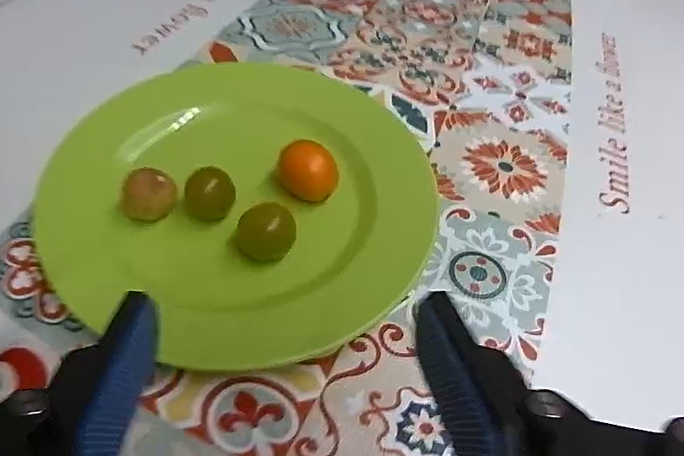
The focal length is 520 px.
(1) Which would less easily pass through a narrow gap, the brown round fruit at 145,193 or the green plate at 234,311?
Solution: The green plate
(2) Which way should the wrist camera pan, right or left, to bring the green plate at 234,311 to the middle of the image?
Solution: Left
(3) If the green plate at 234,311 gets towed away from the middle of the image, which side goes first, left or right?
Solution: Left
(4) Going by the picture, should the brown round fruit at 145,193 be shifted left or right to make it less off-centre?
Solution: Right
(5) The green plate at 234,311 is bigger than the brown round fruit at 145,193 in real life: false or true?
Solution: True
